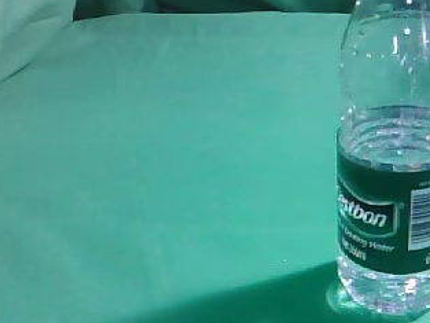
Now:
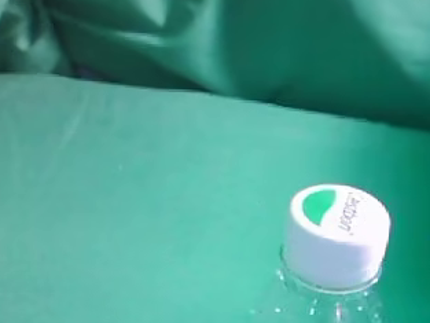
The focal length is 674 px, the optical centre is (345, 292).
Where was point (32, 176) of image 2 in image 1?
[135, 81]
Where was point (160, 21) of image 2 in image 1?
out of view
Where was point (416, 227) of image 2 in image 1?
out of view
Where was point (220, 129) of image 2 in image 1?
[295, 36]
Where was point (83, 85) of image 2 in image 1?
[168, 17]
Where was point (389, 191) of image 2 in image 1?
out of view
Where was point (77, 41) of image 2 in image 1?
out of view
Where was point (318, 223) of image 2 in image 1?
out of view
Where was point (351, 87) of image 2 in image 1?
out of view
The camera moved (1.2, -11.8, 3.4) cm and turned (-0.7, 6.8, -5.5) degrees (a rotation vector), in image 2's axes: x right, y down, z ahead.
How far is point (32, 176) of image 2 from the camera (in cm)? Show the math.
Same point in image 1: (135, 81)
Lens distortion: small
Without the rotation = (135, 81) rotated by (0.7, -6.8, 5.5) degrees = (66, 38)
Shift in y = 38 - 176 = -138 px
Pixels from centre = 38 - 292 = -254 px
Depth = (focal length * move down - pixels from centre * move ahead) / shift = (674 * (-11.8) - (-254) * 3.4) / (-138) = (-7953.2 - (-863.6)) / (-138) = -7089.6 / (-138) = 51.4 cm
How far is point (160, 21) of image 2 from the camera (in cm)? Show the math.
Same point in image 1: out of view, so can't triangulate
Depth: about 60.4 cm
